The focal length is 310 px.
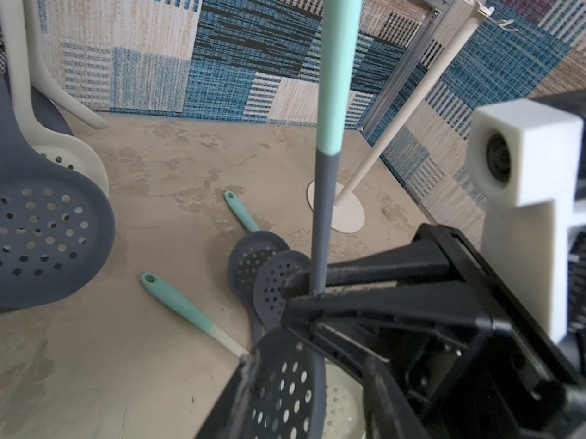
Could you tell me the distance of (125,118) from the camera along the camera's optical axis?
0.58 m

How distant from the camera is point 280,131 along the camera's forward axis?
755mm

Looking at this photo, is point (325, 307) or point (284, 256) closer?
point (325, 307)

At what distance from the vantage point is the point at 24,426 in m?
0.30

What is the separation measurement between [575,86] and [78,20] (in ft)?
2.85

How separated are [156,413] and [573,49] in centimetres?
85.5

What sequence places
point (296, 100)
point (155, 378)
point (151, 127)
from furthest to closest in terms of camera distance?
point (296, 100), point (151, 127), point (155, 378)

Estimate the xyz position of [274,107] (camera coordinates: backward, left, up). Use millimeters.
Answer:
(-766, 48, 265)

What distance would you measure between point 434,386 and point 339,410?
285mm

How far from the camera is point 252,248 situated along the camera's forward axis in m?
0.47

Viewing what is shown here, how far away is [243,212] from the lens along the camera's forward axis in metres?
0.54

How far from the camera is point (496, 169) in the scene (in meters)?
0.11

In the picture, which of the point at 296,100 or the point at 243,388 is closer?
the point at 243,388

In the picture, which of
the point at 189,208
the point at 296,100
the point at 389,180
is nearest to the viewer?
the point at 189,208

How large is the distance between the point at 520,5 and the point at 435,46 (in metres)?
0.20

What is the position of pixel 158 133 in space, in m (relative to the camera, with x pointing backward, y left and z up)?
(-0.586, 0.250, 0.153)

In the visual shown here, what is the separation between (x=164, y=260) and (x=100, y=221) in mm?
168

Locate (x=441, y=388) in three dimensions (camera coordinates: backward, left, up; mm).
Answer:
(-133, -62, -66)

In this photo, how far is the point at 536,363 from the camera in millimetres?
113

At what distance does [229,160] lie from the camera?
620mm

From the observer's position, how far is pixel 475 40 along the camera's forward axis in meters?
0.68

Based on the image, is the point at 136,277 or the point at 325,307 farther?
the point at 136,277

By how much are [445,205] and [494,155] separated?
77.5cm
